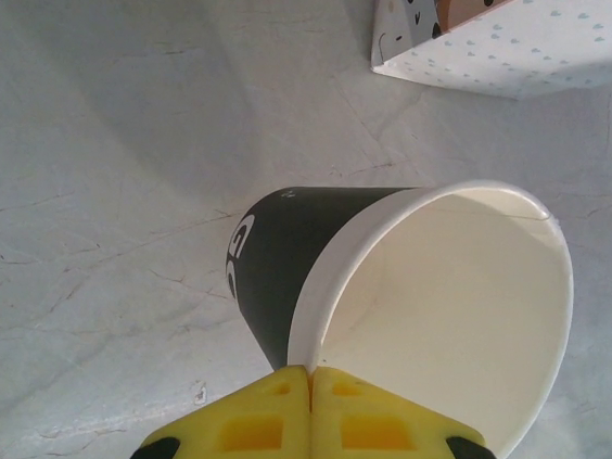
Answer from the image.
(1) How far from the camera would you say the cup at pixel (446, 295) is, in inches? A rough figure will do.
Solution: About 6 inches.
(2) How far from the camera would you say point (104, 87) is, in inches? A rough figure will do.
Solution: About 7 inches.
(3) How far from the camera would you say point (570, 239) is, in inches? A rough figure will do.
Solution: About 12 inches.
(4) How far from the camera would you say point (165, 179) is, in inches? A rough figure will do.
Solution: About 8 inches.
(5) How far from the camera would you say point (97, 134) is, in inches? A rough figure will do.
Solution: About 7 inches.
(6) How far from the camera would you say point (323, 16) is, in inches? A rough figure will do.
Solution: About 9 inches.
